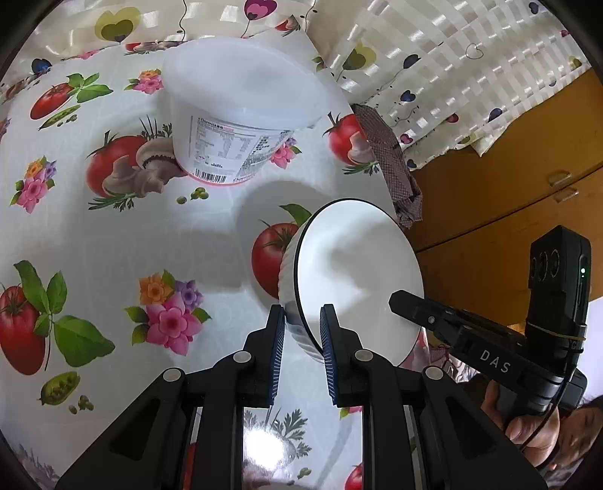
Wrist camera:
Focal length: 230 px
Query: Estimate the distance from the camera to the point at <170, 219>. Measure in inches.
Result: 5.9 inches.
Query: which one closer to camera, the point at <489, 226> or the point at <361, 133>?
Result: The point at <361, 133>.
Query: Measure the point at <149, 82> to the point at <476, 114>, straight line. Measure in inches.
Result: 29.6 inches.
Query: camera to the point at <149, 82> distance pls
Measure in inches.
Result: 6.5 inches.
